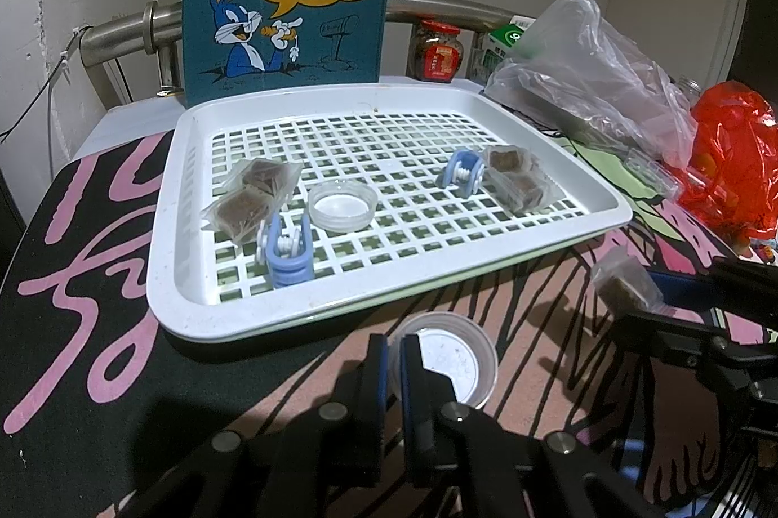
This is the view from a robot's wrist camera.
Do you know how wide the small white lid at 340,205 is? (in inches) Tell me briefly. Somewhere near 1.6 in.
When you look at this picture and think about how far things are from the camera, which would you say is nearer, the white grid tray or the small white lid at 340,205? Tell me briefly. The small white lid, I think.
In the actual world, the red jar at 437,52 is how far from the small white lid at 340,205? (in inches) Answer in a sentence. My estimate is 15.8 in.
